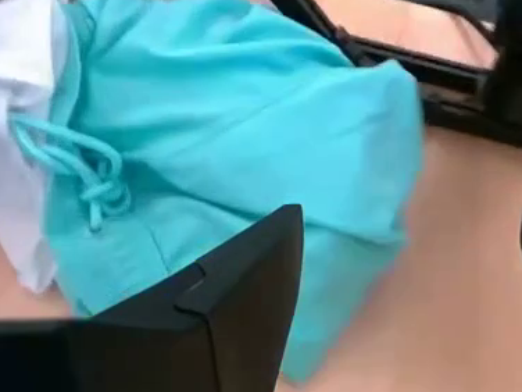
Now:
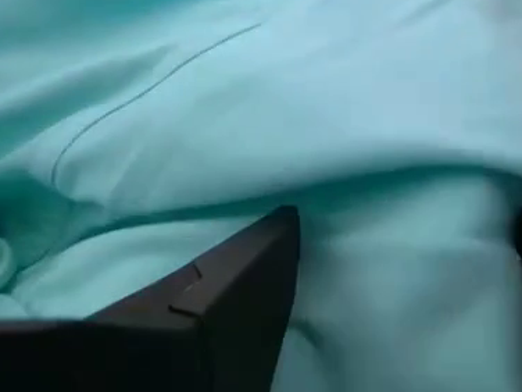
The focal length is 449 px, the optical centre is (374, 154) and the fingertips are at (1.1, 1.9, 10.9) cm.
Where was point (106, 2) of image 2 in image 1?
[185, 66]
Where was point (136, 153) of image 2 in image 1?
[200, 176]
